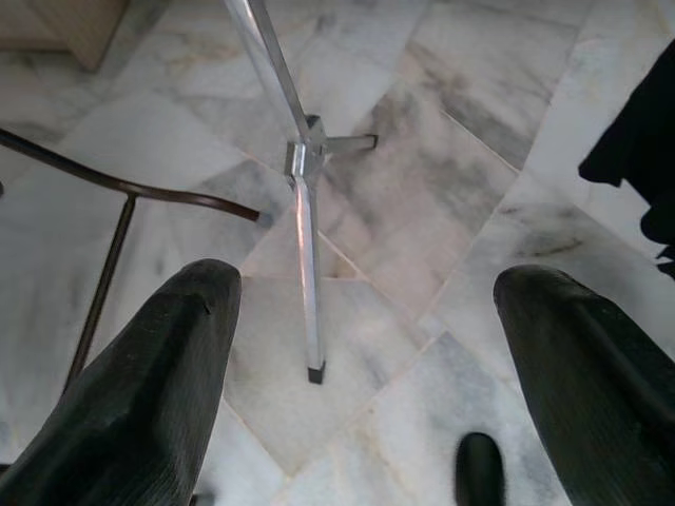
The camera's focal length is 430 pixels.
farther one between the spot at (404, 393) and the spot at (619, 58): The spot at (619, 58)
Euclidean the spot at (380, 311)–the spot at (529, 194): 331 millimetres
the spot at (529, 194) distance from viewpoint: 740 millimetres
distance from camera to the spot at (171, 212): 803 millimetres
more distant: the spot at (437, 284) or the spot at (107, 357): The spot at (437, 284)
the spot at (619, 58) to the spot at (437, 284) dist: 582 millimetres
